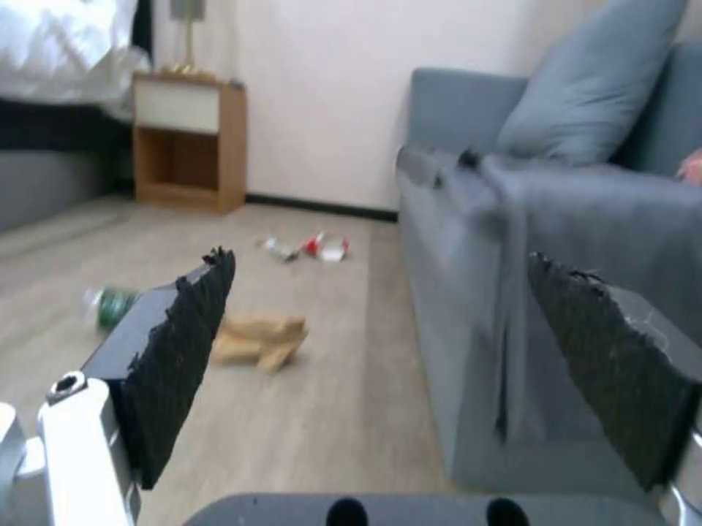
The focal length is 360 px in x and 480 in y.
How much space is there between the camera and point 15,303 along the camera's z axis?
74.0 centimetres

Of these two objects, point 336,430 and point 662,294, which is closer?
point 662,294

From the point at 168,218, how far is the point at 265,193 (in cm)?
55.0

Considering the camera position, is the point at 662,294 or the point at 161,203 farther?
the point at 161,203

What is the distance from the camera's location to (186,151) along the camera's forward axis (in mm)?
1822

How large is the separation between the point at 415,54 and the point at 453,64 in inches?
7.28

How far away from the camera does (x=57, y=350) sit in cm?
62.0

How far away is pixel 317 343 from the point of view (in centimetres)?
74.4

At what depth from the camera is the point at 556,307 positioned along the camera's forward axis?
0.350 feet

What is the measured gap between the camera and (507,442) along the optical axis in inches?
12.76

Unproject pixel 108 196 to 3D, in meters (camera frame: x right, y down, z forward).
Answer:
(-1.160, -0.239, 1.693)

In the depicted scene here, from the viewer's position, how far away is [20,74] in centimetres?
107.3

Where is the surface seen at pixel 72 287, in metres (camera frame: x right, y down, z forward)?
(-0.660, 0.044, 0.837)

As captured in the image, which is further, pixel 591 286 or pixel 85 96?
pixel 85 96

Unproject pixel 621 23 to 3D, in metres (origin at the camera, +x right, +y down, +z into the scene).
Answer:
(0.788, -0.526, 1.035)

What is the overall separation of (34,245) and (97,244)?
152mm

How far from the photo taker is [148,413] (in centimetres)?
7.6

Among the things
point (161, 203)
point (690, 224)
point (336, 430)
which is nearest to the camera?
point (690, 224)

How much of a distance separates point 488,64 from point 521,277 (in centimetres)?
165.4

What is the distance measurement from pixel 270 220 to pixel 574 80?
48.60 inches

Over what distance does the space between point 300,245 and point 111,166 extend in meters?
1.101

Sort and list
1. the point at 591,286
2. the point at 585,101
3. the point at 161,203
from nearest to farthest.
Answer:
the point at 591,286 → the point at 585,101 → the point at 161,203

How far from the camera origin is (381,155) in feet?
6.029
